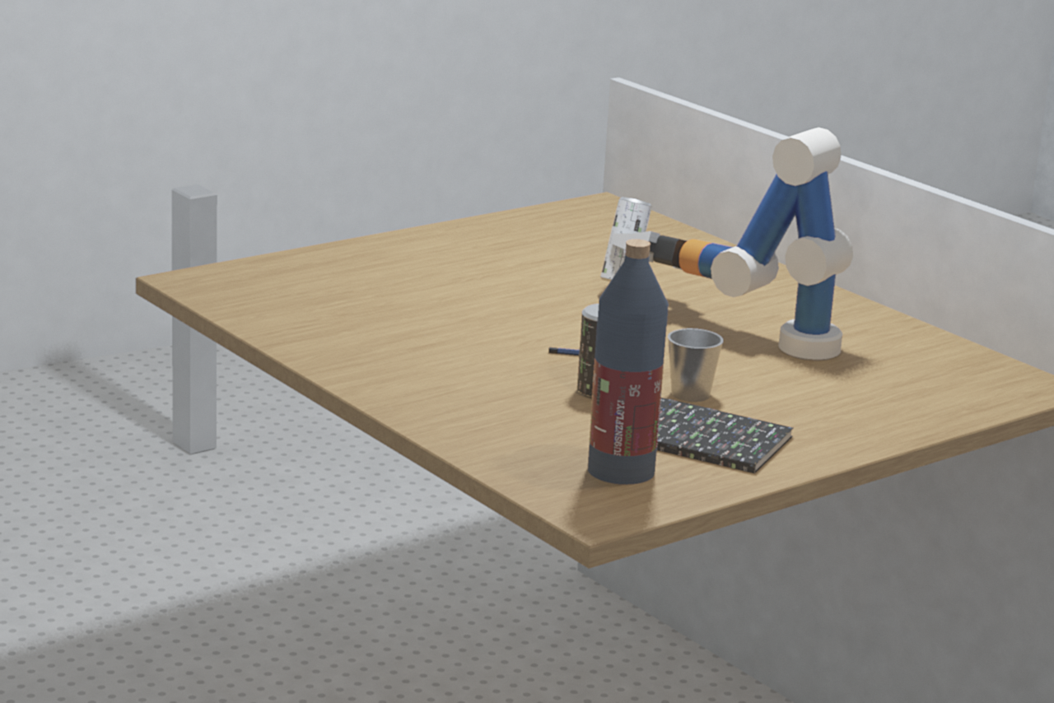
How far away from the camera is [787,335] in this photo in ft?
10.930

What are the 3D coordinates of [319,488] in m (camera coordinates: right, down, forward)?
(-0.430, 0.283, 4.651)

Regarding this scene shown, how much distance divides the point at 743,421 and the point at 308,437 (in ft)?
6.544

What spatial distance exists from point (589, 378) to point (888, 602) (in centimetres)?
84.3

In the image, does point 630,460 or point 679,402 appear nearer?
point 630,460

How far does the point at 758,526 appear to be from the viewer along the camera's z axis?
154.04 inches

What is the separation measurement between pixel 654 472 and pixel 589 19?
296.0 cm

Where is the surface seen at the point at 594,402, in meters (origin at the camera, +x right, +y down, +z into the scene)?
(0.087, 0.064, 2.865)

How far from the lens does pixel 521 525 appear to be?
9.202ft

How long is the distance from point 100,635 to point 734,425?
1.485 meters

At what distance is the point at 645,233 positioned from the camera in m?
3.443

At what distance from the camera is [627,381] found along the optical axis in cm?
282.5

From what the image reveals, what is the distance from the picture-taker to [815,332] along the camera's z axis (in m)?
3.328

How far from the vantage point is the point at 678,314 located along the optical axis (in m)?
3.487

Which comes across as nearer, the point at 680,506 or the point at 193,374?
the point at 680,506

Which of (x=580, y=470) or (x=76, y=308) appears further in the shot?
(x=76, y=308)

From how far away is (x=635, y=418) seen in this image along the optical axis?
9.331ft
